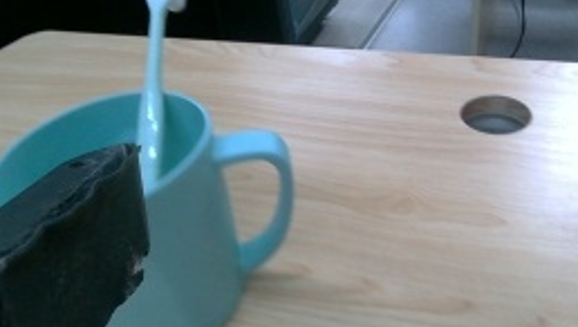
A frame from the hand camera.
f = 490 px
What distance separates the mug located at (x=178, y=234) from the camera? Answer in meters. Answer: It's about 0.197 m away.
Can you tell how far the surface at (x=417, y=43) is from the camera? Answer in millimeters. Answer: Roughly 1784 mm.
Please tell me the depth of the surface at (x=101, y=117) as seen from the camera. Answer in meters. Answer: 0.238 m.
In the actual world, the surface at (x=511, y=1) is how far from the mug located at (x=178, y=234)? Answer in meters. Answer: My estimate is 2.059 m.
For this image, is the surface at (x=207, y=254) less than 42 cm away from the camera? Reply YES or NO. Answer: YES
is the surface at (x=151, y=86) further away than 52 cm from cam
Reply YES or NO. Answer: NO
